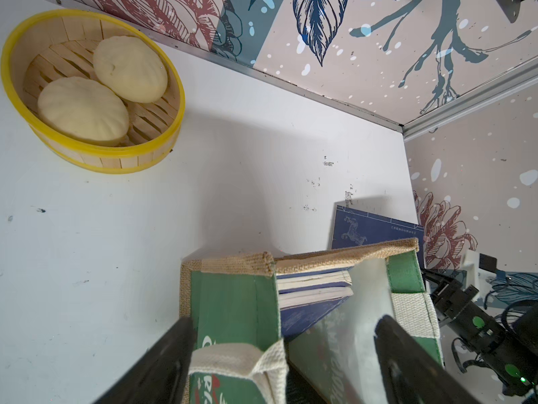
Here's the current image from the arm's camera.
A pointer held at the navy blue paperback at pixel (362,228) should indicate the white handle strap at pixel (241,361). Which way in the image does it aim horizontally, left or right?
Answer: left
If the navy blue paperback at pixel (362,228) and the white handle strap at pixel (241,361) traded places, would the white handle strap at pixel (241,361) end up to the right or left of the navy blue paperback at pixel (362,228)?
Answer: right
